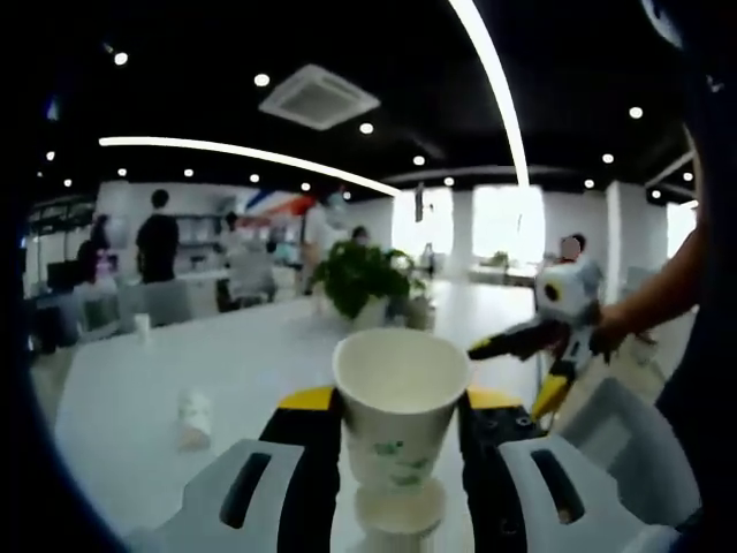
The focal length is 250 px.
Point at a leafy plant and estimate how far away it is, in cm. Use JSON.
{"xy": [357, 271], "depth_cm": 73.8}
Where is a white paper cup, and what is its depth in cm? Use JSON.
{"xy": [400, 377], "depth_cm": 12.6}
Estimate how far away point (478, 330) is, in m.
0.833
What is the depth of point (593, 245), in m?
4.010
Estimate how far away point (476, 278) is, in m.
3.340
